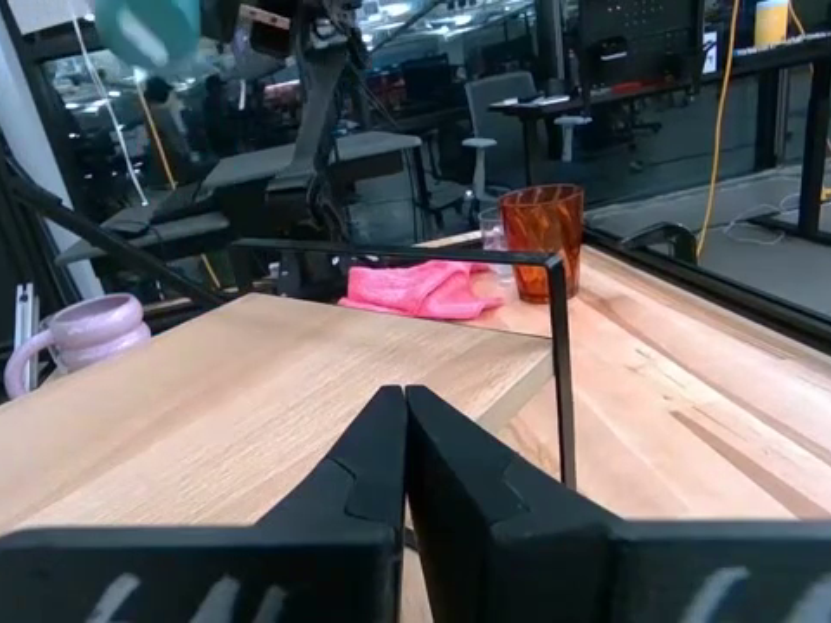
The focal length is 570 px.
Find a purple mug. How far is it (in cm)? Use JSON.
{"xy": [96, 327], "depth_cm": 52.9}
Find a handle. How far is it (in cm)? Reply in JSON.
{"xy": [38, 343], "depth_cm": 52.7}
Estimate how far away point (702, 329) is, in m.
0.50
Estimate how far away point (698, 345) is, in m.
0.47
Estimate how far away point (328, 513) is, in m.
0.06
